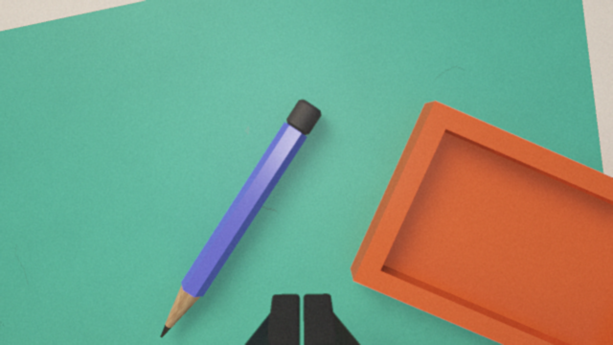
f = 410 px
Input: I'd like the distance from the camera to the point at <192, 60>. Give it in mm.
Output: 128
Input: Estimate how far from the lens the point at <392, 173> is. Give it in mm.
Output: 130
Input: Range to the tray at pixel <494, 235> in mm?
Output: 128
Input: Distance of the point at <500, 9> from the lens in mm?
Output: 125
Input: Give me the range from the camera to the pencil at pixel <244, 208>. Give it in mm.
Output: 125
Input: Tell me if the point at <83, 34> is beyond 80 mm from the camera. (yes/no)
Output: Yes.
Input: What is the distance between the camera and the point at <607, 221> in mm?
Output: 127
